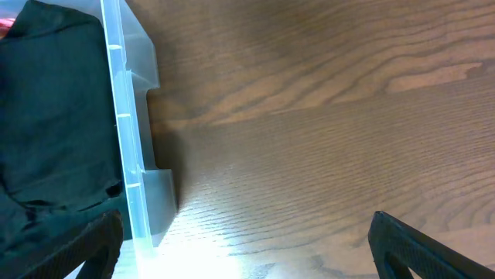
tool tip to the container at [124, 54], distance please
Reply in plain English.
Straight-line range from the fingertips to the container at [124, 54]: 16.3 cm.
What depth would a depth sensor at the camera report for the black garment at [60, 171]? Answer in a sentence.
The camera's distance to the black garment at [60, 171] comes out to 23.4 cm.
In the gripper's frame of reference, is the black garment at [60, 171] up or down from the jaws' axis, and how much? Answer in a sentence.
For the arm to point straight at the black garment at [60, 171], its up/down shift in the gripper's own frame is 5.5 cm down.
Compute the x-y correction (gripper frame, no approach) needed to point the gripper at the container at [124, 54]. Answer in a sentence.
To line the gripper up with the container at [124, 54] in its own frame, it should move 9.2 cm to the left and 5.0 cm up.
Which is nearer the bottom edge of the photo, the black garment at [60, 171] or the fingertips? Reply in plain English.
The fingertips are nearer the bottom of the photo than the black garment at [60, 171].
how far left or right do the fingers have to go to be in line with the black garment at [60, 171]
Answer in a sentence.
Measured left/right from the fingertips, the black garment at [60, 171] sits 17.5 cm to the left.
